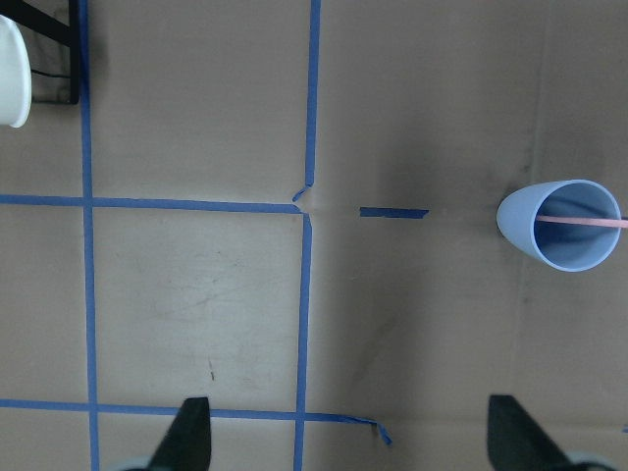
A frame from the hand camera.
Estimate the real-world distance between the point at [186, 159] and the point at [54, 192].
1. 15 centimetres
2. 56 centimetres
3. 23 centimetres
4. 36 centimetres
1.

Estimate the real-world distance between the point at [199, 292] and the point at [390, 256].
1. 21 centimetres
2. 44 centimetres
1.

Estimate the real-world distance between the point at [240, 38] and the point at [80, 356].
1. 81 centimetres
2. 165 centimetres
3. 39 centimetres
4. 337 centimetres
3.

